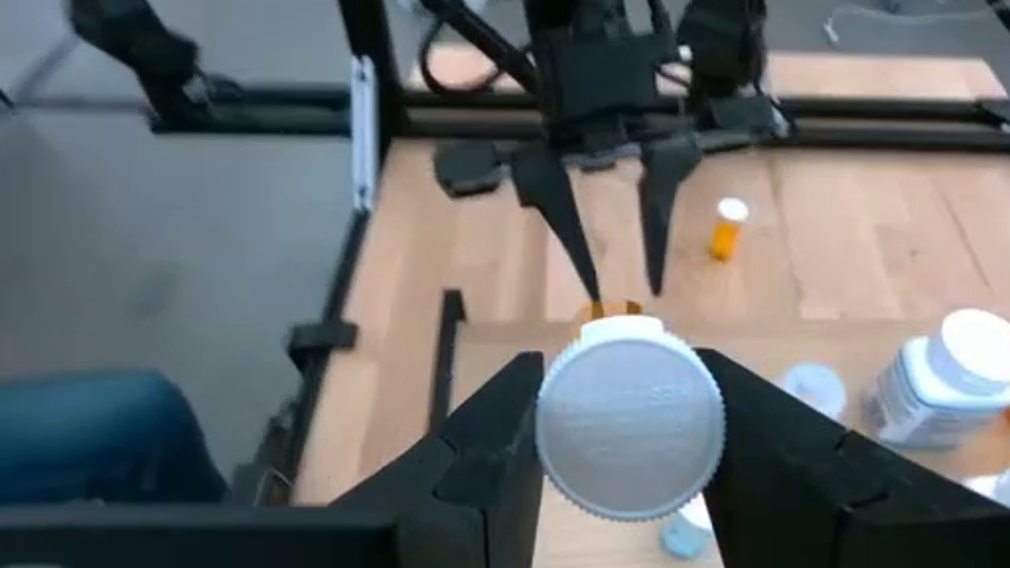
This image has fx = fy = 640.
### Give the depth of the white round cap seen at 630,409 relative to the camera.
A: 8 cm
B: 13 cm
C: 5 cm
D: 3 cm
A

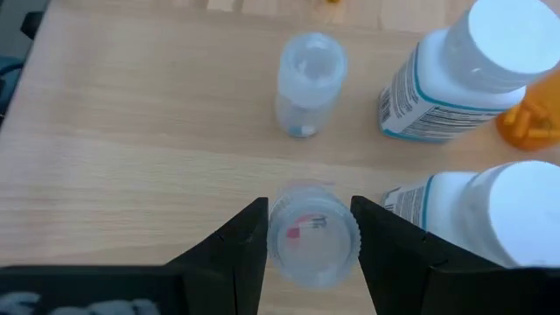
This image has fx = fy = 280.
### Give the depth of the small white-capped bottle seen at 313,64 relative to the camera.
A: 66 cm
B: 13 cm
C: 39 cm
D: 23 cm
B

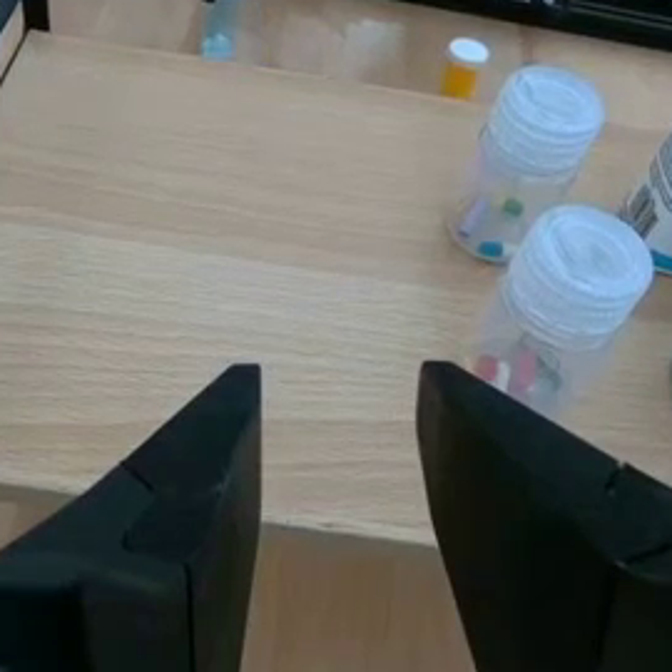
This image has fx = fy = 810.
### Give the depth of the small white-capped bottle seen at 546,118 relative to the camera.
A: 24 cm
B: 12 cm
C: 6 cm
A

